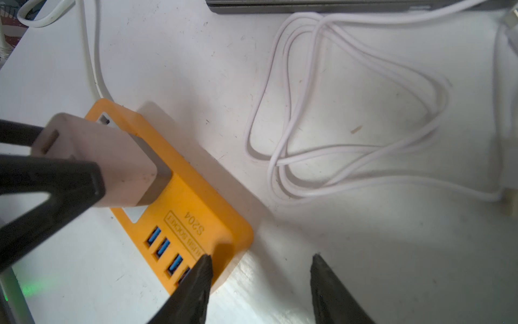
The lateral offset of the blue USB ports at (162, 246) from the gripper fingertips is 5.8 cm left.
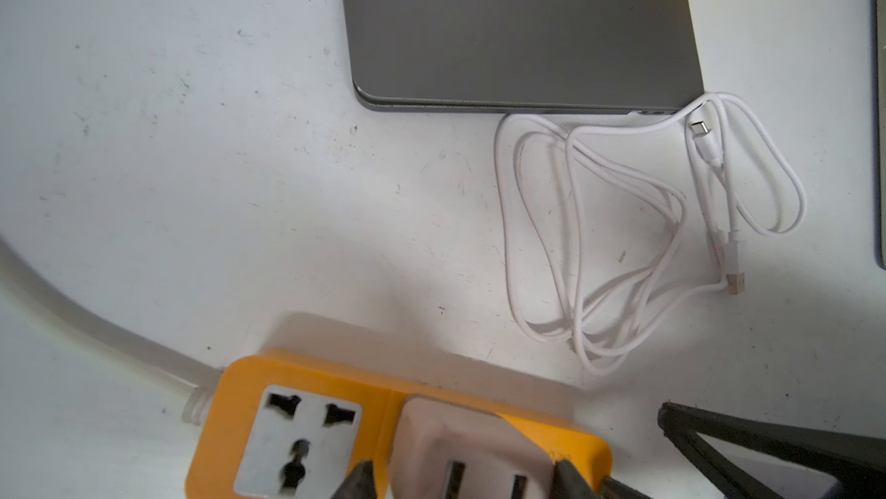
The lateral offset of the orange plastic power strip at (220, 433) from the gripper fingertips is 7.8 cm left.
